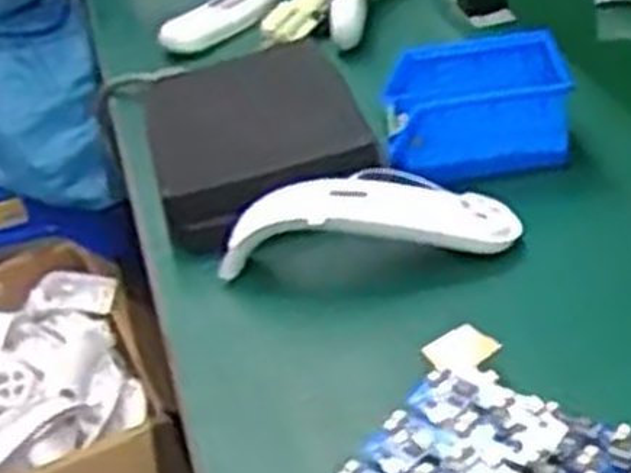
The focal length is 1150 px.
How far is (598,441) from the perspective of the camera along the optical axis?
1.935 ft

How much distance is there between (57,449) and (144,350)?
0.614 feet

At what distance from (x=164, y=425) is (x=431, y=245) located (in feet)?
1.72

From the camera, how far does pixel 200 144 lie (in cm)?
115.4

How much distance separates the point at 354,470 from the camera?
1.999 ft

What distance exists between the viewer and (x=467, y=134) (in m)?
0.84

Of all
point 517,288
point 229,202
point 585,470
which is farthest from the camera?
point 229,202

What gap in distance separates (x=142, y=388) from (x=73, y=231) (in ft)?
1.45

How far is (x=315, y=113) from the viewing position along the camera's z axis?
3.780 feet

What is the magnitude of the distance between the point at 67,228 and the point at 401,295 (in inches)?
39.90

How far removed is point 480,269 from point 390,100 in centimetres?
20.0

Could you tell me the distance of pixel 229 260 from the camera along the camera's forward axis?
807 millimetres

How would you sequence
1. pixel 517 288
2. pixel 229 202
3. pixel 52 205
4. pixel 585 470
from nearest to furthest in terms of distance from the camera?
pixel 585 470
pixel 517 288
pixel 229 202
pixel 52 205

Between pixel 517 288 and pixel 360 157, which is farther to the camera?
pixel 360 157

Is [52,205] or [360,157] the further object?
[52,205]

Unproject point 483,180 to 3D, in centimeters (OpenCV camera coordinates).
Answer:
(12.6, -4.2, 86.1)

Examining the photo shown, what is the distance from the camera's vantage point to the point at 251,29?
1187 mm

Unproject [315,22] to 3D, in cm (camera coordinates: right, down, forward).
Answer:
(0.2, -21.3, 117.2)

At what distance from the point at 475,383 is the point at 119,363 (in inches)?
32.40

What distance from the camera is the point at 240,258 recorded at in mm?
806

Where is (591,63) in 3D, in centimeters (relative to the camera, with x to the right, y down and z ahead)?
(28.1, -17.9, 115.9)

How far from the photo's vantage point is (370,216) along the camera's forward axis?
0.80m
